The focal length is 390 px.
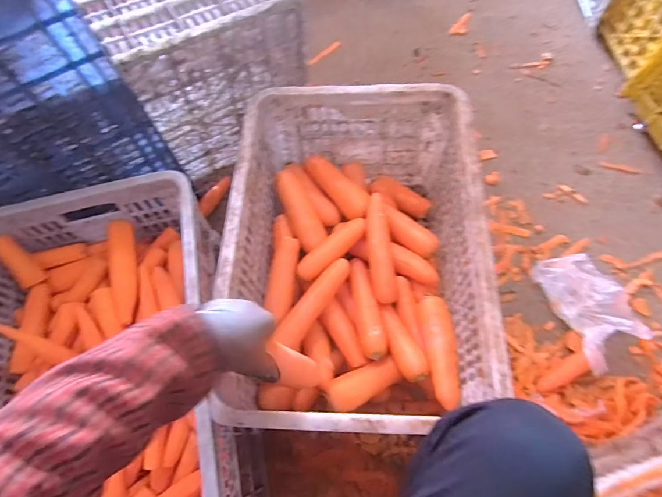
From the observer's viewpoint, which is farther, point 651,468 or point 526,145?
point 526,145

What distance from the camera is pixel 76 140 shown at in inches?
24.52

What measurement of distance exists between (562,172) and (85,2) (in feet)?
3.20

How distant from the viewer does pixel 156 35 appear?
61.9 centimetres

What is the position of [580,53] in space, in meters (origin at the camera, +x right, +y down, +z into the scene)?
(0.664, -0.517, 1.045)

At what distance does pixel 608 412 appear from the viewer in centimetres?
65.2

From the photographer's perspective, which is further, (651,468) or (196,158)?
(196,158)

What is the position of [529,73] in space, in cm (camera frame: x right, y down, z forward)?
(51.6, -45.4, 102.1)

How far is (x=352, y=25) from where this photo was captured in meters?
1.12

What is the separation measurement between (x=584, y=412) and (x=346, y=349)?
408 mm

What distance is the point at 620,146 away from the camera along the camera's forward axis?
916 millimetres

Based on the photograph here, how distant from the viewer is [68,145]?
2.047ft

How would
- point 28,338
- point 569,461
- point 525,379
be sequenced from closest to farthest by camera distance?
point 569,461, point 28,338, point 525,379

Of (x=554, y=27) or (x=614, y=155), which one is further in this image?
(x=554, y=27)

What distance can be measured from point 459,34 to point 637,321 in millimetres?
838

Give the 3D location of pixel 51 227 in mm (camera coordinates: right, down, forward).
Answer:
(-449, -33, 631)

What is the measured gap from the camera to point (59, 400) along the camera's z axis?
10.47 inches

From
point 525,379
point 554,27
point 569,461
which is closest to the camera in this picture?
point 569,461

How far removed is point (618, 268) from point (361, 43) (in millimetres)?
844

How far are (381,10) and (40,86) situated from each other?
0.93m

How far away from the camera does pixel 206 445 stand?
1.448 ft

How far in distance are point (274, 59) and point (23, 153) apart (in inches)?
17.44

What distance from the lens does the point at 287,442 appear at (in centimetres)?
67.3
